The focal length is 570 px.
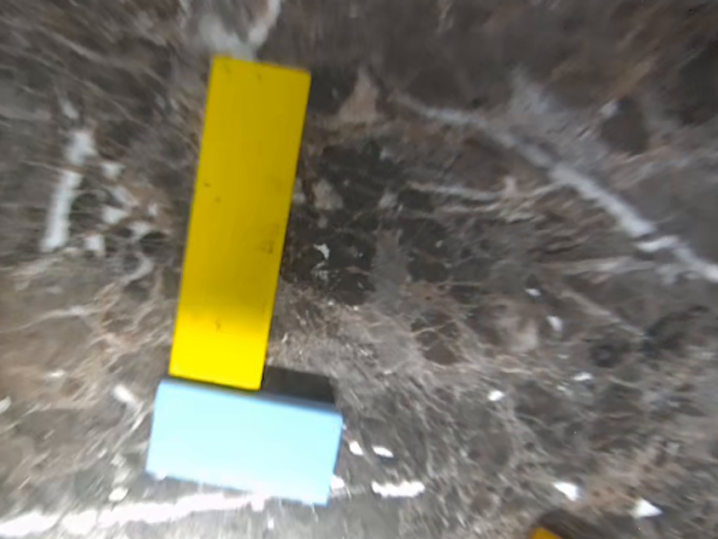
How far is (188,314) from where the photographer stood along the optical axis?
172 millimetres

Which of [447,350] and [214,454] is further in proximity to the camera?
[447,350]

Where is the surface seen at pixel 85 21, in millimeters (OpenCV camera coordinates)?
(-87, -73, 180)

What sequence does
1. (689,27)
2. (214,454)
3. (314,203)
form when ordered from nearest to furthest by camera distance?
(214,454) < (314,203) < (689,27)

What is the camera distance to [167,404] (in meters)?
0.169

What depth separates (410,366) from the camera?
199 mm

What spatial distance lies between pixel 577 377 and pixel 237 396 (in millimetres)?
115

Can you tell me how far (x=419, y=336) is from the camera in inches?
7.87

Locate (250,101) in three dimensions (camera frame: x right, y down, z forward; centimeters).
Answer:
(-3.4, -4.6, 17.7)

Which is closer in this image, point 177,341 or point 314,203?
point 177,341

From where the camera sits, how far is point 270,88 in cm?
17.8

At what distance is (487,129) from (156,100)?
0.349 ft

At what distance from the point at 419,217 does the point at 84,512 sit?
148 mm

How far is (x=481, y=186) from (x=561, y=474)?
0.312 feet

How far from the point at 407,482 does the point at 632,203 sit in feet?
0.364

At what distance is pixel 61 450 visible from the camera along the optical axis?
17.6 centimetres

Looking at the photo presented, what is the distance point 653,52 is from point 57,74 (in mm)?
188

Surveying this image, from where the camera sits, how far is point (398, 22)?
0.655ft

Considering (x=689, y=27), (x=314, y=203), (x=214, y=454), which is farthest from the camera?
(x=689, y=27)

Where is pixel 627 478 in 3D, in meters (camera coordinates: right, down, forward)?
(0.089, 0.069, 0.215)

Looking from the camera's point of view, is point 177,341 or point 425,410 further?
point 425,410

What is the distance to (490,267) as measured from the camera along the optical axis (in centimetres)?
20.5

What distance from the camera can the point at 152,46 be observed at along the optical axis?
0.184 meters
